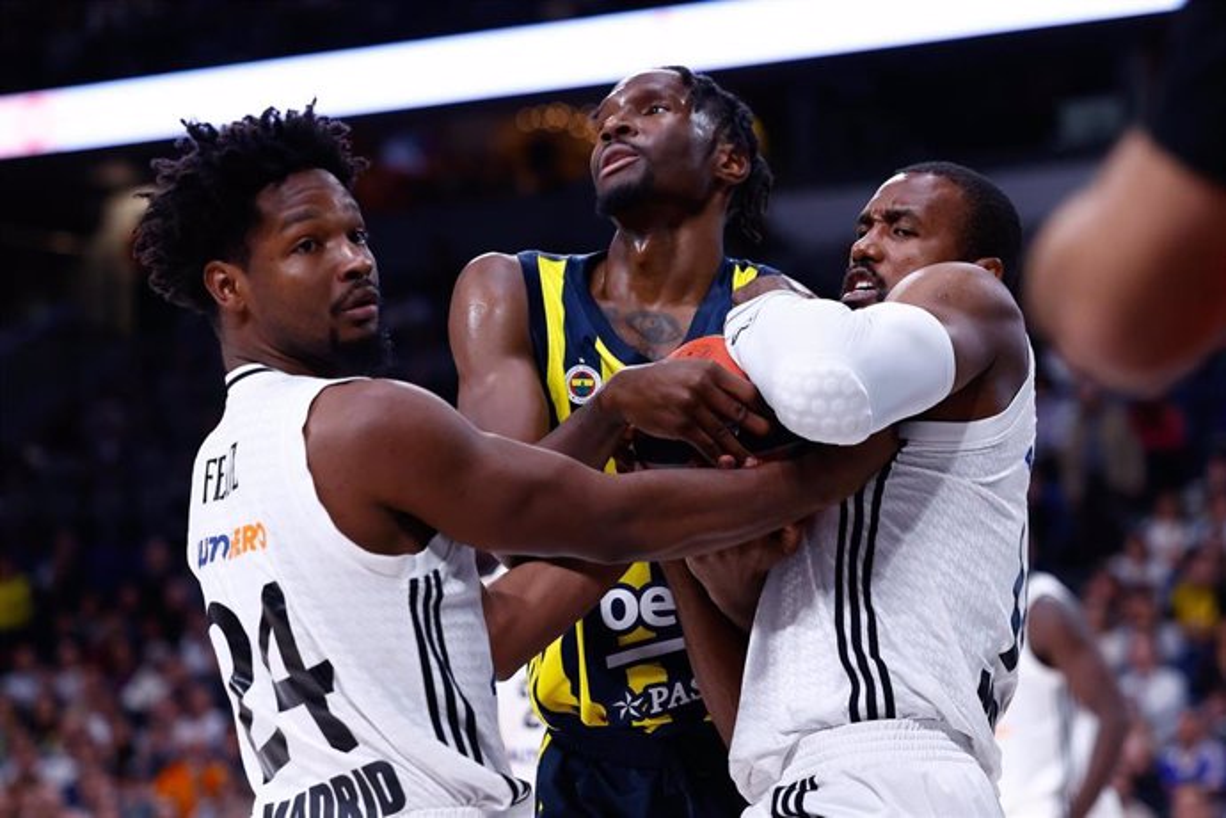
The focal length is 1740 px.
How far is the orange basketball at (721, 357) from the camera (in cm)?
326.8
